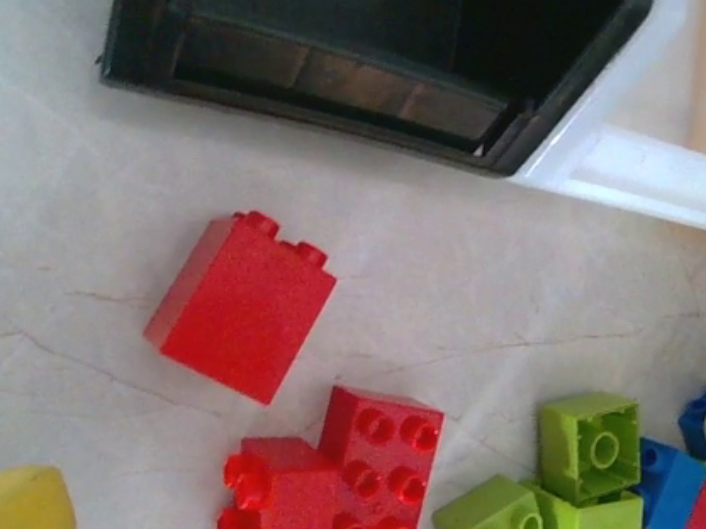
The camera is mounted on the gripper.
Prompt: If the only one of the red plastic brick seen at (235, 317) and the blue lego seen at (672, 478) left unmoved is the one nearest the lens, is the blue lego seen at (672, 478) left unmoved?
A) no
B) yes
Response: A

Prompt: Would the blue lego seen at (672, 478) lead if the blue lego seen at (672, 478) and the red plastic brick seen at (235, 317) got reeled in toward the camera together?
A) yes
B) no
Response: B

Prompt: Horizontally speaking, is the red lego seen at (277, 524) between the blue lego seen at (672, 478) and the left edge of the image?
A) yes
B) no
Response: A

Prompt: From the camera's angle, does the red lego seen at (277, 524) head right if it's pushed at the blue lego seen at (672, 478)?
A) no
B) yes
Response: B

